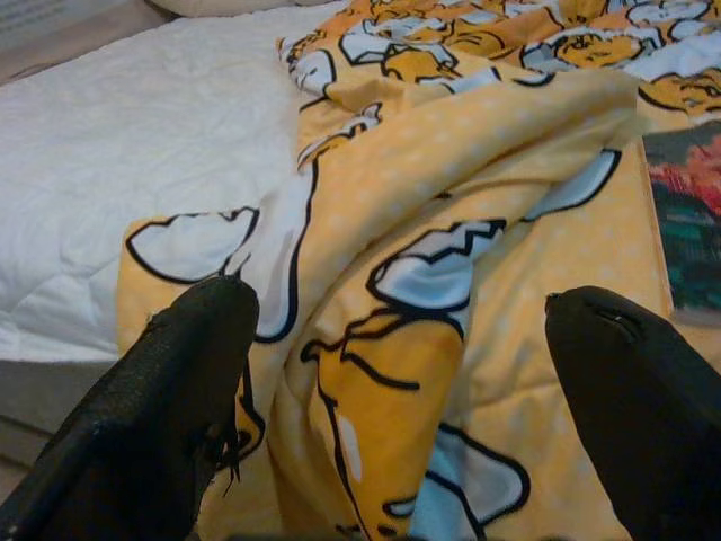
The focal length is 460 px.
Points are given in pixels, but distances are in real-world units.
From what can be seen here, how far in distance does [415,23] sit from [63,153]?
2.115 feet

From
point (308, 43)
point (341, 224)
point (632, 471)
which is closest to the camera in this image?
point (632, 471)

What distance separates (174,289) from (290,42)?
0.56m

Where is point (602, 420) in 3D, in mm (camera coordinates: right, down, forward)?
(42, 27, 81)

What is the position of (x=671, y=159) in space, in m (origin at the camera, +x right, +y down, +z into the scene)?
(0.242, -0.088, 0.362)

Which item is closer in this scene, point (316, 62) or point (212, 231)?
point (212, 231)

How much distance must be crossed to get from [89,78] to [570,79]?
1.03 meters

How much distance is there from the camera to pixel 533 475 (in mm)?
271

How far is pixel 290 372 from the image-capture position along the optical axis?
318 millimetres

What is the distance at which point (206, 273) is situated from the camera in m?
0.36

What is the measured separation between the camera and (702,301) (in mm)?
268

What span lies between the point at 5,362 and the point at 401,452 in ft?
1.44

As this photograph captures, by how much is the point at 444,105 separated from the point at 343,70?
0.19 meters

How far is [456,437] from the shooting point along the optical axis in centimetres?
29.1

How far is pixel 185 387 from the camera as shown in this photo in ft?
0.22

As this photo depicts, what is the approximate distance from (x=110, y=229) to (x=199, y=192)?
0.10m

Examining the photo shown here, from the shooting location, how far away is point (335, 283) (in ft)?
1.00

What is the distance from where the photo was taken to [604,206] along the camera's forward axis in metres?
0.34

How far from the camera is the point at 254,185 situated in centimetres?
48.8

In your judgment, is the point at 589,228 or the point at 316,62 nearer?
the point at 589,228

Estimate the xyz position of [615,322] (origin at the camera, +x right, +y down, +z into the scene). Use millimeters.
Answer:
(43, 9, 80)

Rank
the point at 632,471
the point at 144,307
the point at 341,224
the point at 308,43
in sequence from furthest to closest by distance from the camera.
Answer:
the point at 308,43 → the point at 144,307 → the point at 341,224 → the point at 632,471
